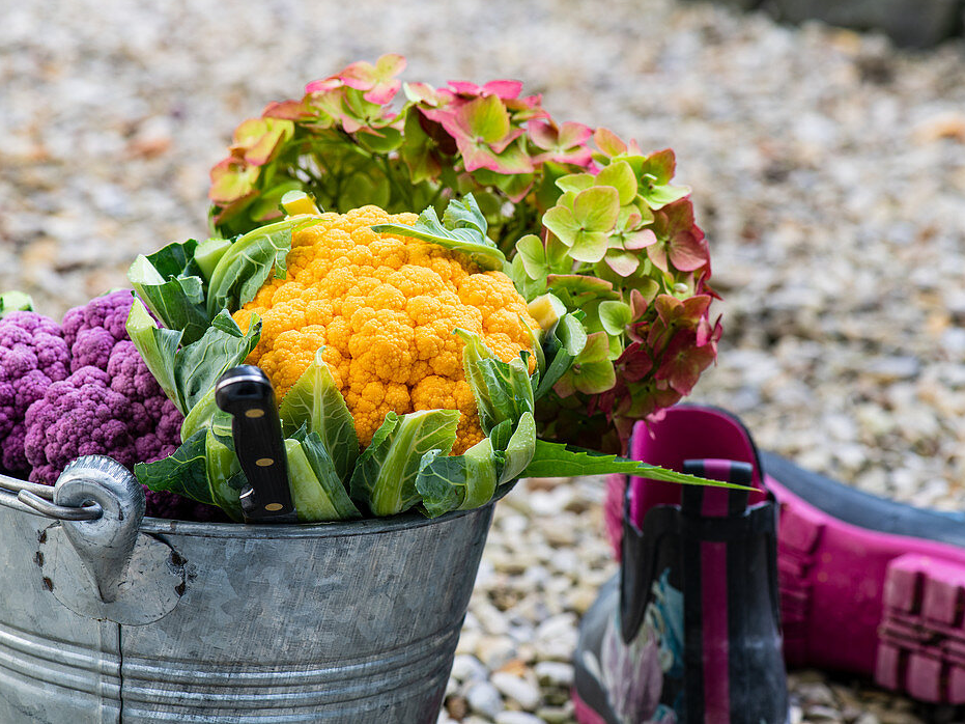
| the purple cauliflower florets located at 62,398 distance from the orange cauliflower located at 385,318 | 168 mm. |
| nearest pick (the purple cauliflower located at 104,404, the pink rubber boot located at 687,606) | The purple cauliflower. |
| measured depth of the orange cauliflower located at 385,318 | 829 mm. |
| depth reading for the knife with black handle located at 257,443 | 741 mm. |
| deeper object, the spot at 261,145 vs the bucket rim located at 150,523 | The spot at 261,145. |
| the purple cauliflower florets located at 62,398 depth (from camera) | 823 mm. |
| the spot at 248,156 distance to camera | 970 mm. |
| viewer distance to the spot at 334,614 | 790 mm. |
